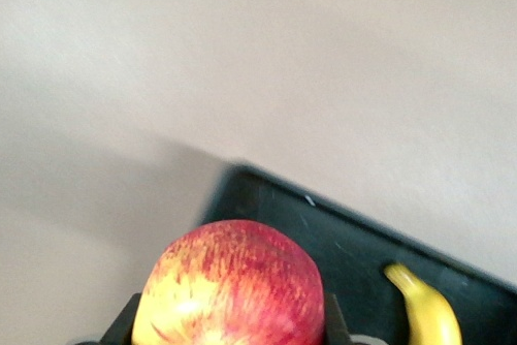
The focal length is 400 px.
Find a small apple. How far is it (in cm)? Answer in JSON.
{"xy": [230, 321], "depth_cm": 11.4}
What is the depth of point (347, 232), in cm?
35.2
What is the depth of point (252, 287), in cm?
11.8
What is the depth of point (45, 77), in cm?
33.1
